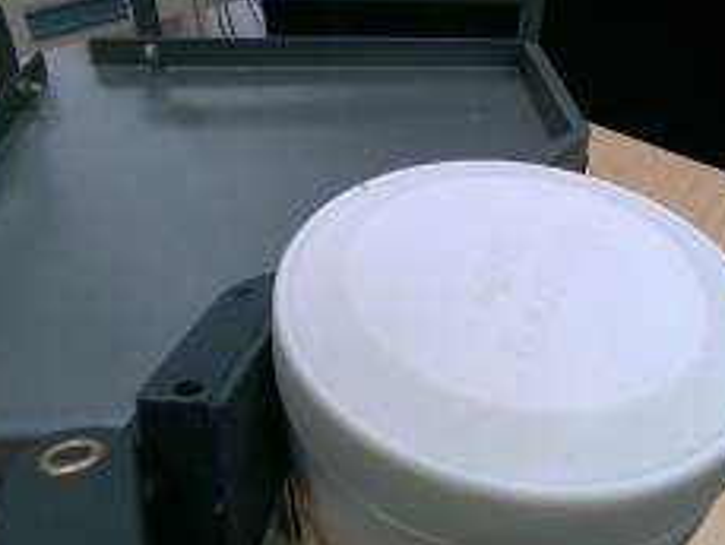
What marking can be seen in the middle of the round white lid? Faint raised lettering
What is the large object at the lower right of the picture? It is a round white container with a lid on it.
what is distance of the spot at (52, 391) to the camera ~0.252 meters
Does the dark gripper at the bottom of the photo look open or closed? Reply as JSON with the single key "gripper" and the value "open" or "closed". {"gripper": "open"}
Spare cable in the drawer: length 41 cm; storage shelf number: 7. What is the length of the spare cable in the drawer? 41 cm
